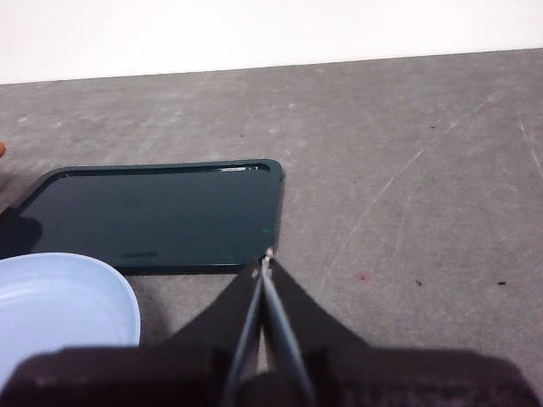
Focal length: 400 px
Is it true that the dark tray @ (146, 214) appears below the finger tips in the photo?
No

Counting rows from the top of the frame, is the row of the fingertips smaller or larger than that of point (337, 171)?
Larger

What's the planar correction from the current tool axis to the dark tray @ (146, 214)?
10.5 cm to the left, 8.1 cm down

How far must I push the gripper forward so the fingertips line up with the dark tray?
About 22.9 cm

